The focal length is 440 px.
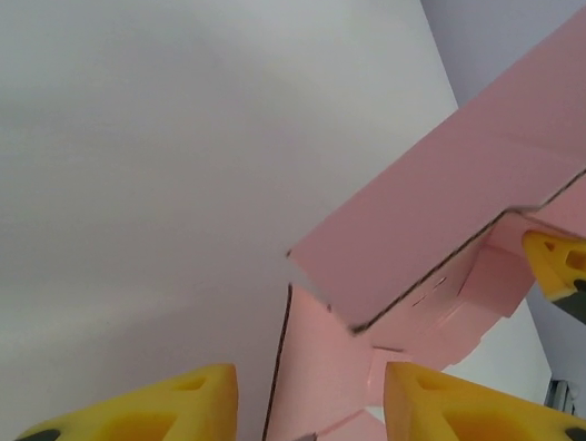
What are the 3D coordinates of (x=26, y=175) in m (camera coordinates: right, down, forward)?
(-0.096, -0.016, 0.156)

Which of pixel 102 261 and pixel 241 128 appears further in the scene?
pixel 241 128

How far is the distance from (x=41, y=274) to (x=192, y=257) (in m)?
0.067

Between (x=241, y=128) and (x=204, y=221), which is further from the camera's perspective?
(x=241, y=128)

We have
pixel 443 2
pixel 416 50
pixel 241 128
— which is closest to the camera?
pixel 241 128

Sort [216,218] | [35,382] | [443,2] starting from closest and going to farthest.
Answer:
[35,382] → [216,218] → [443,2]

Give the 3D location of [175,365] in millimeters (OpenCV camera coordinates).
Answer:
(-49, 60, 180)

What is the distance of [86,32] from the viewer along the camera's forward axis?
0.636 ft

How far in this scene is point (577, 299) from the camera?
20.8 cm

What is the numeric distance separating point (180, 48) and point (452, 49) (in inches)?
24.82

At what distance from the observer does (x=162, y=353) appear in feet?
0.582

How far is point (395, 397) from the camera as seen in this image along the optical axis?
81 millimetres

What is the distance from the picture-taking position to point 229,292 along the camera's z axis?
215 millimetres

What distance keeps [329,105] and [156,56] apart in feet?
0.558

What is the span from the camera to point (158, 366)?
0.571ft

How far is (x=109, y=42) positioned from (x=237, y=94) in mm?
82

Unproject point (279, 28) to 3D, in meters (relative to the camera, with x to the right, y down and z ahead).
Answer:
(-0.010, -0.146, 0.332)

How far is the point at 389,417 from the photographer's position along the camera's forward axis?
0.087m

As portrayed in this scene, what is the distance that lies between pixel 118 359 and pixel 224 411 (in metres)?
0.098

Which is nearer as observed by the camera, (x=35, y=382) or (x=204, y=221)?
(x=35, y=382)

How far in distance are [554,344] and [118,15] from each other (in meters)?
0.784

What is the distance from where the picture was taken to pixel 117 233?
0.177 meters

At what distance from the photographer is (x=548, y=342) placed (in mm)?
718
